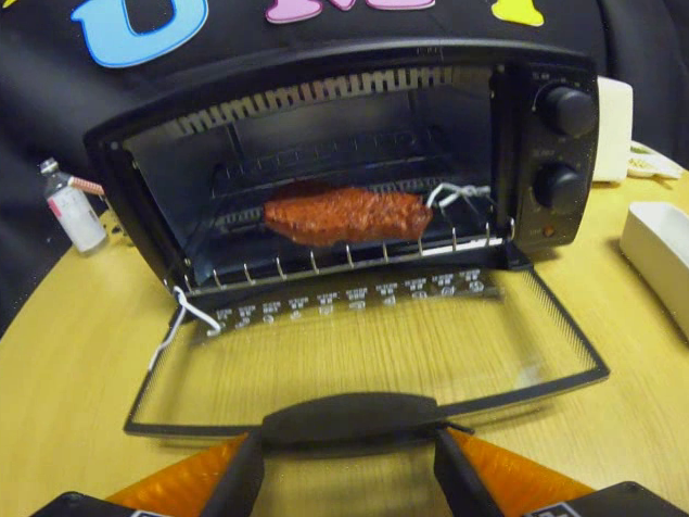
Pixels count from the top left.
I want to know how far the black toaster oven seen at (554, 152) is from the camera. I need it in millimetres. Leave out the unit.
203
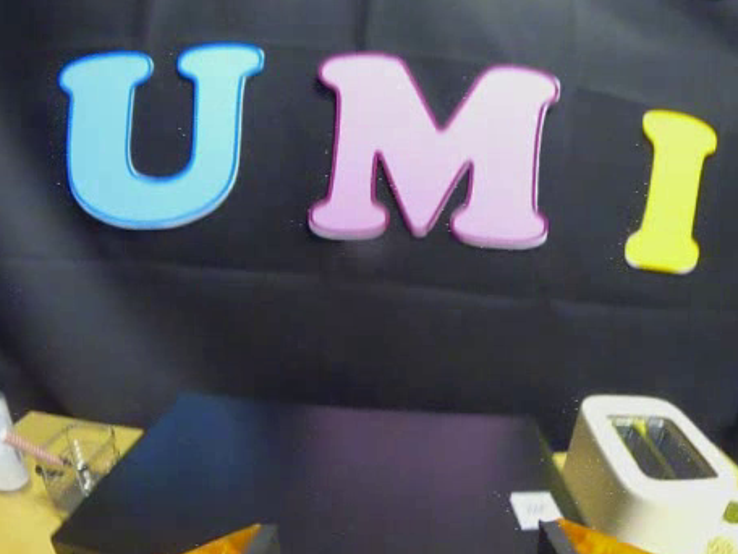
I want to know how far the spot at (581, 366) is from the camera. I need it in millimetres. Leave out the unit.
863
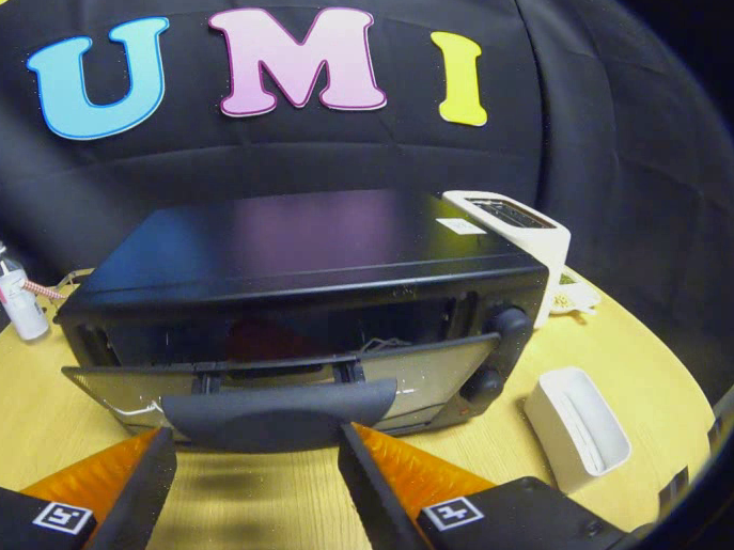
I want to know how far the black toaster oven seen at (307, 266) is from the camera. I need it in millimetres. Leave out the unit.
207
